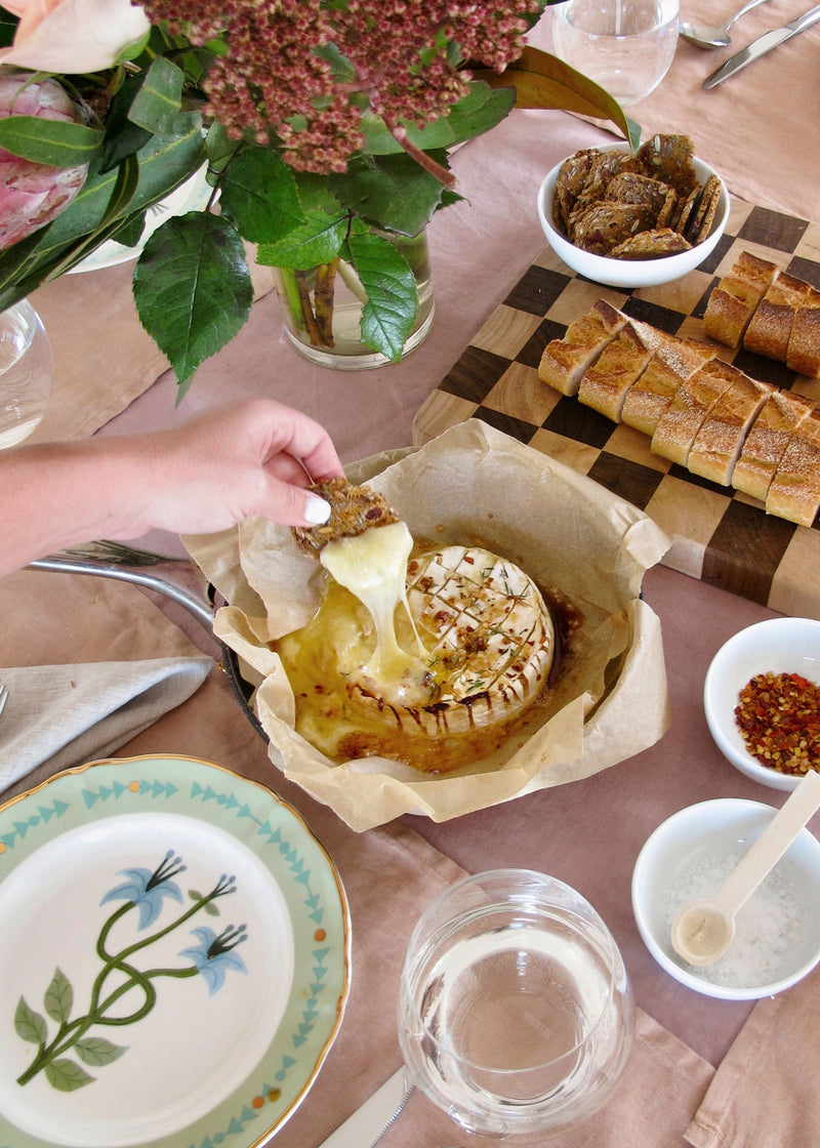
width across the white ceramic bowl of crackers near (634,211) (mm) ... 118
range to the white ceramic bowl of crackers near (634,211) (mm) ... 838
the drinking glass of water near (514,1005) - width (mm) ... 107
